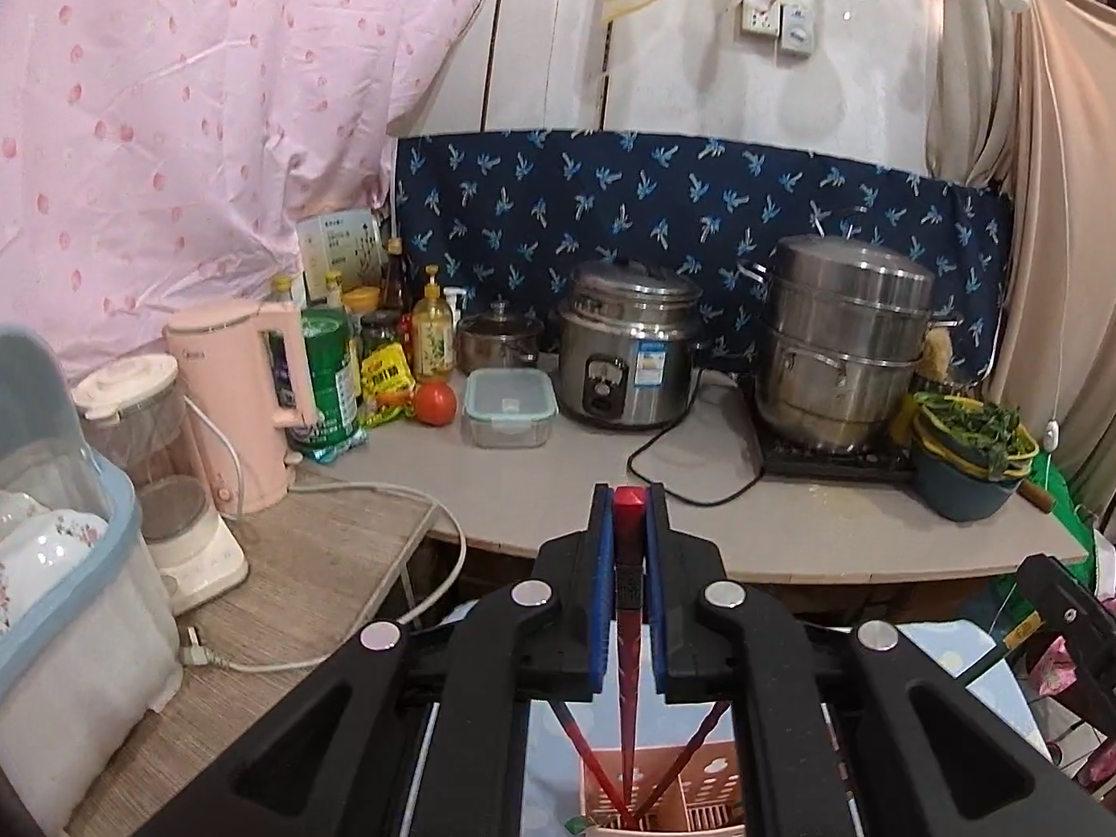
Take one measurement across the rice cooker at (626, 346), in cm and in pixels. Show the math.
Actual size: about 23.0 cm
Edge pixels: (560, 341), (694, 352)
Size in the image = sqrt((694 - 560)^2 + (352 - 341)^2) = 134 px
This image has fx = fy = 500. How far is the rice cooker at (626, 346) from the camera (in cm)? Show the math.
Distance = focal length * actual size / size in the image = 500 * 23.0 / 134 = 85.8 cm
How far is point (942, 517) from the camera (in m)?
0.666
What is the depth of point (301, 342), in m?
0.488
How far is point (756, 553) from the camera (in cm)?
58.6
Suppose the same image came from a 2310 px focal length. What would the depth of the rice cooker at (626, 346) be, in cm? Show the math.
Distance = focal length * actual size / size in the image = 2310 * 23.0 / 134 = 396.5 cm
